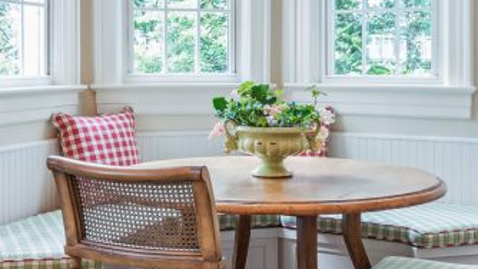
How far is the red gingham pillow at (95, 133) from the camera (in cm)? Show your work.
Edges: (55, 136), (136, 136)
True size ≈ 33.5 cm
Apparent size = 136 - 55 = 81 px
Focal length ≈ 870 px
Distance from the camera = focal length × true size / apparent size = 870 × 33.5 / 81 = 359.8 cm
